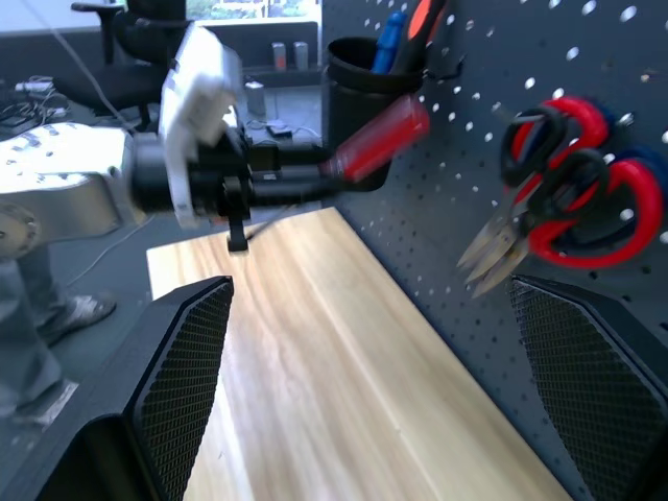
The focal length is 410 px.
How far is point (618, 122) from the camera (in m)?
0.22
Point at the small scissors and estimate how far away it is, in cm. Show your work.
Pixel: (529, 219)
Edge pixels: (532, 110), (568, 266)
Apparent span = √((568 - 532)² + (266 - 110)²) = 160 px
Actual span ≈ 9.1 cm
Depth = focal length × actual span / apparent span = 410 × 9.1 / 160 = 23.3 cm
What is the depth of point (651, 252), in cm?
22.5
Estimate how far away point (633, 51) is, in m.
0.21
